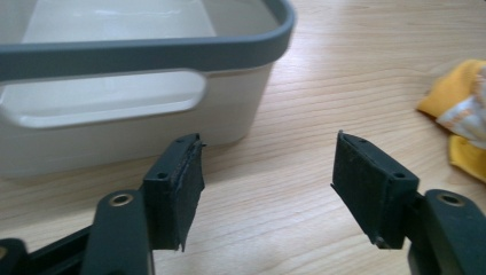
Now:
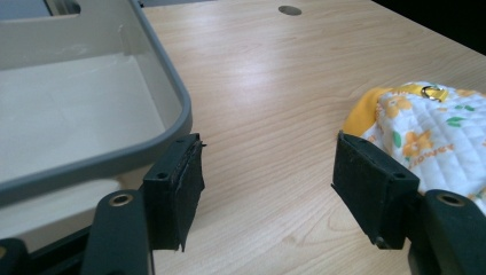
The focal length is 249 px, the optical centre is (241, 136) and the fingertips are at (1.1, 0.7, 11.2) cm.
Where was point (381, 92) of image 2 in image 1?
[481, 64]
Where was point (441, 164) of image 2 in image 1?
out of view
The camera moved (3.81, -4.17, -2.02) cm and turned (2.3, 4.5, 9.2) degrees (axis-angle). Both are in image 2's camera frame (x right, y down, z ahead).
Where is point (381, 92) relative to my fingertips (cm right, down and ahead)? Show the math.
In image 1: (481, 64)
Lens distortion: small
Corrected for the turn = (481, 64) rotated by (-2.3, -4.5, -9.2) degrees = (431, 46)
Parallax in x = 431 - 381 = 50 px
Pixels from centre = 431 - 241 = 190 px
Depth = (focal length * move right - pixels from centre * move ahead) / parallax = (249 * 3.81 - 190 * (-2.02)) / 50 = (948.69 - (-383.8)) / 50 = 1332.49 / 50 = 26.6 cm
Right of the camera = (x - centre x) * depth / focal length = (381 - 241) * 26.6 / 249 = 15.0 cm
Down from the camera = (y - centre y) * depth / focal length = (92 - 136) * 26.6 / 249 = -4.7 cm
Offset = (right, down, depth) - fingertips = (15.0, -4.7, 26.6) - (1.1, 0.7, 11.2) = (13.9, -5.4, 15.4) cm
Would the fingertips close on that exact spot? no
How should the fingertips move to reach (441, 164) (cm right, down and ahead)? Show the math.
In image 1: out of view, so can't triangulate
Estimated depth ~ 17.5 cm
Right of the camera = (x - centre x) * depth / focal length = (441 - 241) * 17.5 / 249 = 14.1 cm
Down from the camera = (y - centre y) * depth / focal length = (164 - 136) * 17.5 / 249 = 2.0 cm
Offset = (right, down, depth) - fingertips = (14.1, 2.0, 17.5) - (1.1, 0.7, 11.2) = (13.0, 1.3, 6.3) cm
Would the fingertips close on that exact spot? no
